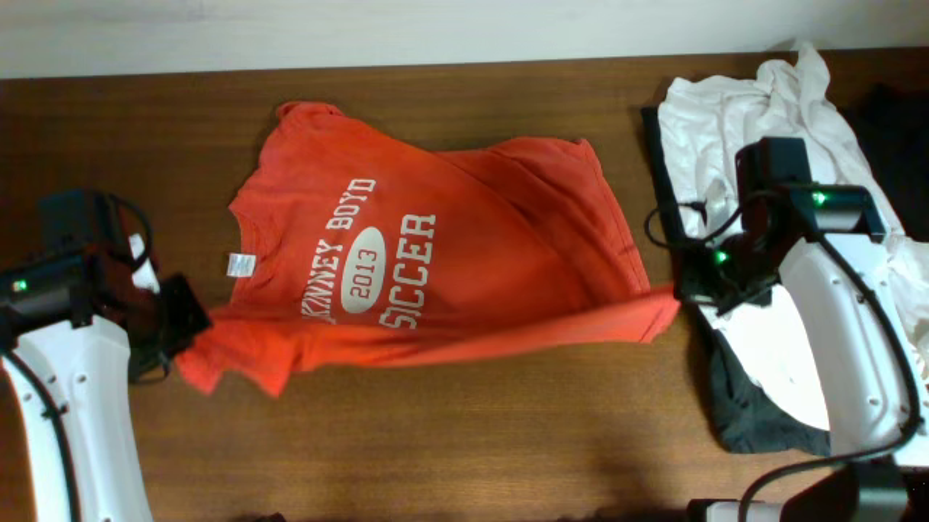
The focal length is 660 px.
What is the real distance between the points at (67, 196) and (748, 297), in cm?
64.3
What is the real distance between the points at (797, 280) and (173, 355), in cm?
56.2
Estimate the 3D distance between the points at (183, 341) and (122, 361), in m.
0.157
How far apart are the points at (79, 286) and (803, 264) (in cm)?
52.6
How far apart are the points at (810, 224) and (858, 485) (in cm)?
20.2
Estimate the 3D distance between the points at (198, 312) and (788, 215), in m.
0.530
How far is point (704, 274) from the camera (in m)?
0.688
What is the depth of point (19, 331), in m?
0.439
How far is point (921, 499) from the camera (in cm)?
45.8
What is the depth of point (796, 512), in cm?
47.1
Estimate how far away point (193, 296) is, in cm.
63.7
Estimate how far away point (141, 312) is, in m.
0.549
